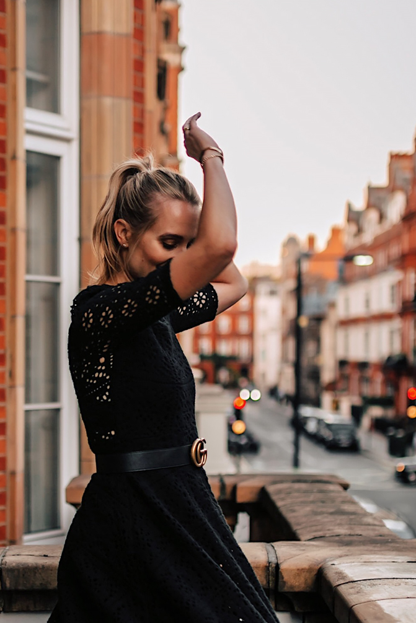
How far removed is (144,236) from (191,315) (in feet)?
0.75

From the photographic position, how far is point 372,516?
3.71m

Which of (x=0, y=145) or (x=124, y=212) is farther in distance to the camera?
(x=0, y=145)

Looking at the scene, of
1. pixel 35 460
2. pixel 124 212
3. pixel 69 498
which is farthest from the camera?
pixel 35 460

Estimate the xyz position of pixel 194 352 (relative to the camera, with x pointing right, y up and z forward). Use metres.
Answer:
(-0.59, -1.78, 39.27)

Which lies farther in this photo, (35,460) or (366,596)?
(35,460)

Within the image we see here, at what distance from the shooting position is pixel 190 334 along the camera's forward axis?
31234 mm

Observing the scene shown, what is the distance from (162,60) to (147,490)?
1683 centimetres

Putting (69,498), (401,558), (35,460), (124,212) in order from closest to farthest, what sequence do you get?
(124,212)
(401,558)
(69,498)
(35,460)

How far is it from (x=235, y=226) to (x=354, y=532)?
5.70 feet

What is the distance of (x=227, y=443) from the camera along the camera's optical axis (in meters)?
41.8

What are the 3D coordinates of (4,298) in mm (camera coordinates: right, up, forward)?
(-1030, 64, 4582)

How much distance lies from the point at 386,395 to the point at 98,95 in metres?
52.7

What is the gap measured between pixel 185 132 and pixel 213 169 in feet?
0.70

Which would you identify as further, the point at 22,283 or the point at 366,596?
the point at 22,283

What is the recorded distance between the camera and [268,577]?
9.28ft

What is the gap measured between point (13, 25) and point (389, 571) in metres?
3.32

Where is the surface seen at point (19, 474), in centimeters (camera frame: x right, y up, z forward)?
(-96, -83, 458)

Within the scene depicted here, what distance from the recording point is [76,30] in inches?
216

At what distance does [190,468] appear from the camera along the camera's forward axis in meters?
2.13

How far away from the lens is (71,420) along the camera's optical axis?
5.29 metres

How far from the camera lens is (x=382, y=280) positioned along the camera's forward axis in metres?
59.4

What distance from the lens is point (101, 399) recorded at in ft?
6.82
